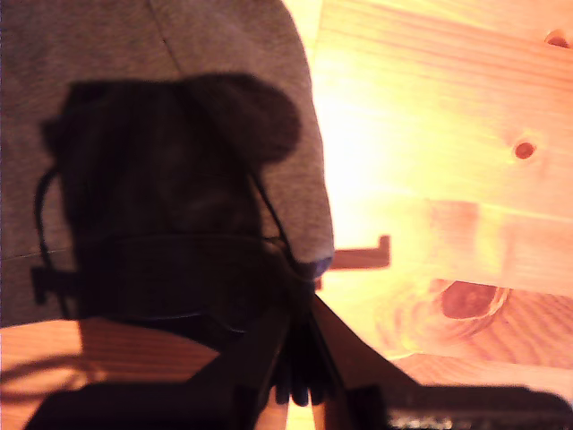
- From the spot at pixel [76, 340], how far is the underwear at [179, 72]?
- 15.6 centimetres
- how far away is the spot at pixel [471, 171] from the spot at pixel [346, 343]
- 18.0 centimetres
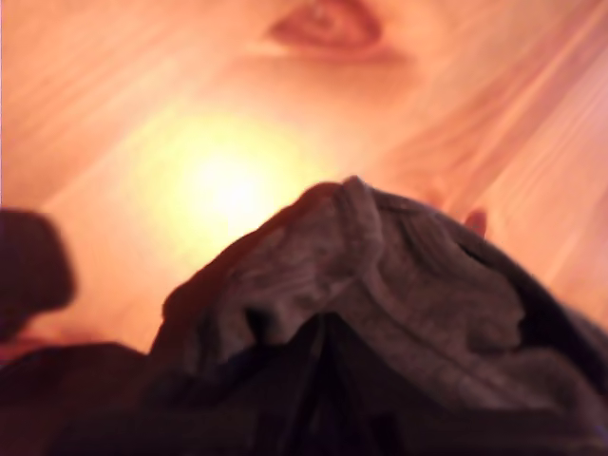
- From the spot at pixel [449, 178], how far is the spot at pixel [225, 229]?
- 8.6 centimetres
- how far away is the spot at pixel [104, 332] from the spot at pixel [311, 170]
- 7.5 centimetres
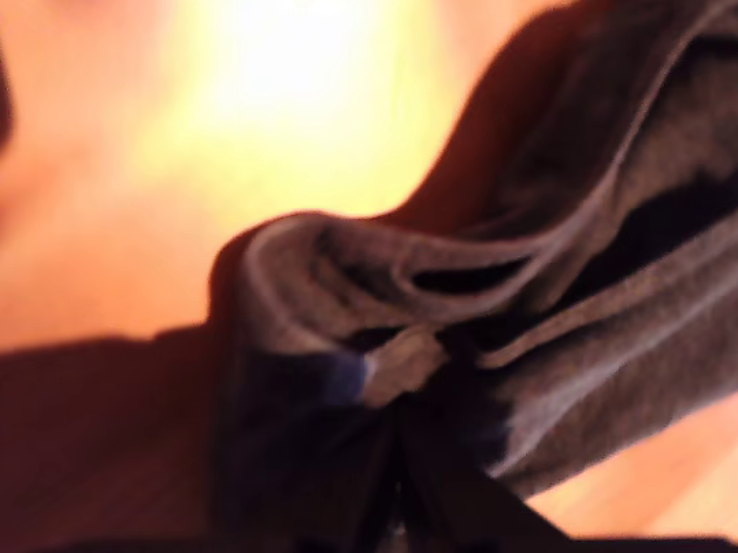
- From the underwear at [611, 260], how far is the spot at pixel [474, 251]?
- 3.6 centimetres
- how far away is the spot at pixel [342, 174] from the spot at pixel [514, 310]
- 4.5 centimetres
